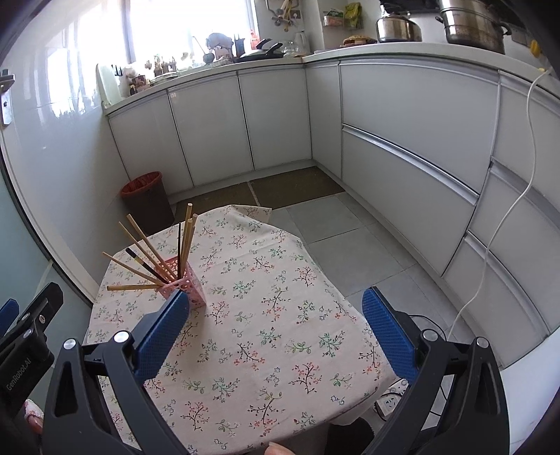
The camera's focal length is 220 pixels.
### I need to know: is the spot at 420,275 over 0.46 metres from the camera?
Yes

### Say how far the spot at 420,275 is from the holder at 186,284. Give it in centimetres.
Straight line: 79.4 centimetres.

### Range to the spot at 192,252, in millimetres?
Looks like 559 millimetres.

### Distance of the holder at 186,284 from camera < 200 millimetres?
No

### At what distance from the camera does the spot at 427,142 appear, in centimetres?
It's about 48.9 centimetres away.

